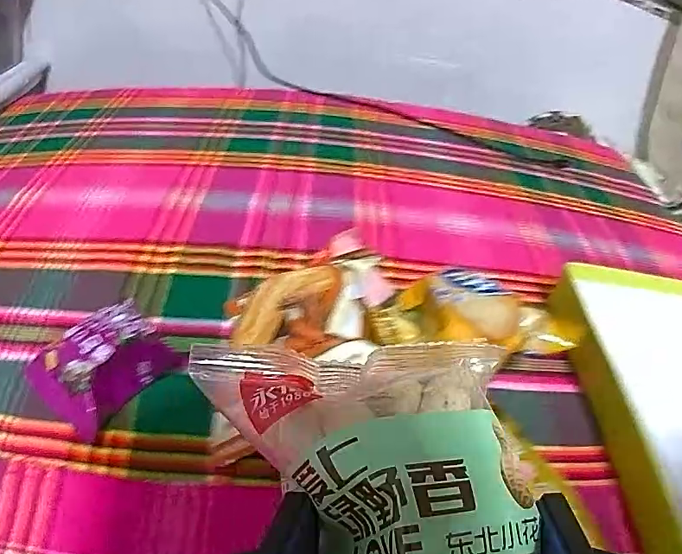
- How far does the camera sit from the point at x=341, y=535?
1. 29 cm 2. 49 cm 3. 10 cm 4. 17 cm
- 3. 10 cm
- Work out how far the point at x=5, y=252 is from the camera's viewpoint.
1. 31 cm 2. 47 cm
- 1. 31 cm
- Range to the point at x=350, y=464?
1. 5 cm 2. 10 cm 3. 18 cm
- 2. 10 cm
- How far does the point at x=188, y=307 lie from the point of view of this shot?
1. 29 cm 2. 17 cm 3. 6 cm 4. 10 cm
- 1. 29 cm
